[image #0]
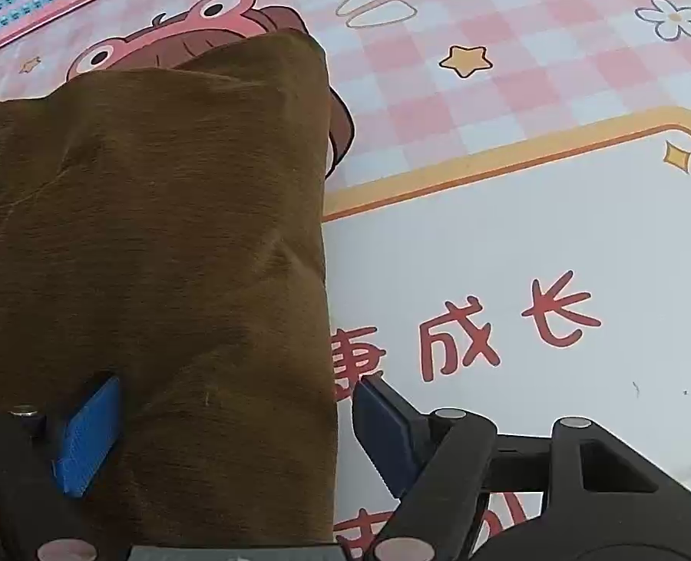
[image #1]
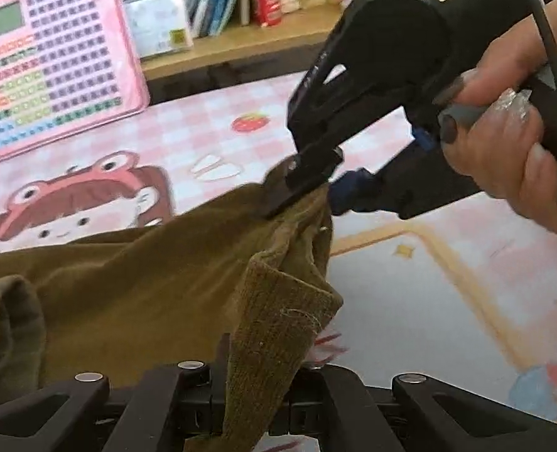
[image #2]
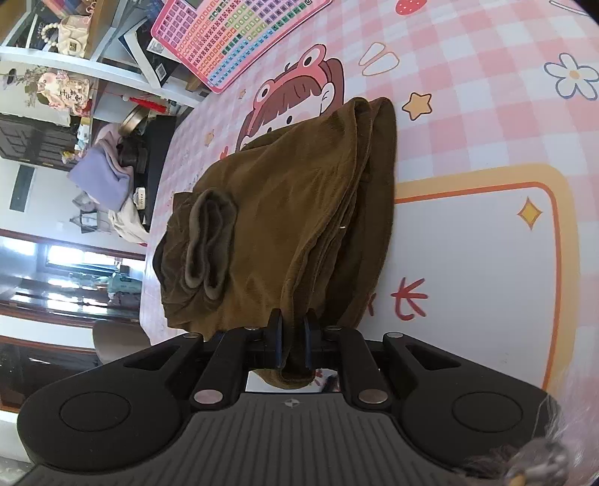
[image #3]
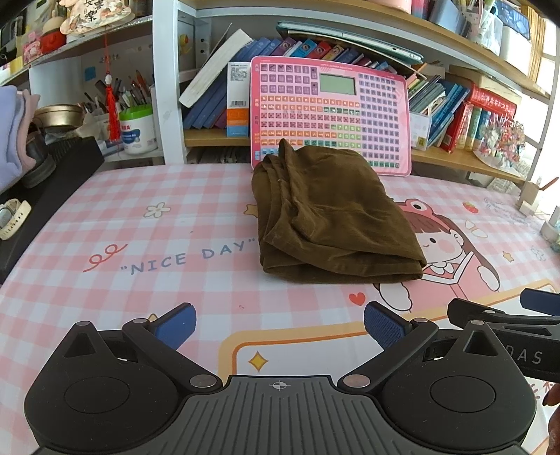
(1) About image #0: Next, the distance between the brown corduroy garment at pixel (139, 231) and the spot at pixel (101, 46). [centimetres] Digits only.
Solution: 29.7
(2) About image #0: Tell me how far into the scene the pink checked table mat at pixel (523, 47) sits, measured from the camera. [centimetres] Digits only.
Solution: 26.1
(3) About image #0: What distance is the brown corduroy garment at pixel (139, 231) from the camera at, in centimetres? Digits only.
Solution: 13.8
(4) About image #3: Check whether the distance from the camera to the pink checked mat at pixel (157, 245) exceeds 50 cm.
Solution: no
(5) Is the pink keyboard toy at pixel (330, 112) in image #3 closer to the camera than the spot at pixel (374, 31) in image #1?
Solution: no
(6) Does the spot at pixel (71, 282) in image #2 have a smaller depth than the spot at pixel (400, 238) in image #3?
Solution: no
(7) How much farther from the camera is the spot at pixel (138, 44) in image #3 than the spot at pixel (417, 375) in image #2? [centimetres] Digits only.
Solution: 43.8
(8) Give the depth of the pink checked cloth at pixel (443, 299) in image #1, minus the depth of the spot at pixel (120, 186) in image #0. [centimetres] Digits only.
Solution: 12.0
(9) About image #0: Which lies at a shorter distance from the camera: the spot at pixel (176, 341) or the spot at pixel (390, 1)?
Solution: spot at pixel (176, 341)
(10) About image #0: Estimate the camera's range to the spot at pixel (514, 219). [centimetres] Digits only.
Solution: 21.0
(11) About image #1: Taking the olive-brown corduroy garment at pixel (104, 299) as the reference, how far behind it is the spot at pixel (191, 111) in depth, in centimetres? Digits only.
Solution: 24.7
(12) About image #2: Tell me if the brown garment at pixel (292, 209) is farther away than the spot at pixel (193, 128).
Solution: no
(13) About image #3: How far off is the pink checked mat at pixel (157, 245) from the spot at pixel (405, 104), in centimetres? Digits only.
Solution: 50.9
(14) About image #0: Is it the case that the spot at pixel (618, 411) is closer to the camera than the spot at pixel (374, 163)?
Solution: yes
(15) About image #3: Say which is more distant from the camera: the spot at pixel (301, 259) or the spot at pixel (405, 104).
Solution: spot at pixel (405, 104)
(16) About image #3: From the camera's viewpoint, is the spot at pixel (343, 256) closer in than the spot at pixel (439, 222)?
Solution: yes
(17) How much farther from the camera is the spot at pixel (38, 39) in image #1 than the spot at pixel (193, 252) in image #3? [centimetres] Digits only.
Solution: 20.0
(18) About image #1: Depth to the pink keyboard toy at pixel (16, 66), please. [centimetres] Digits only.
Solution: 47.7
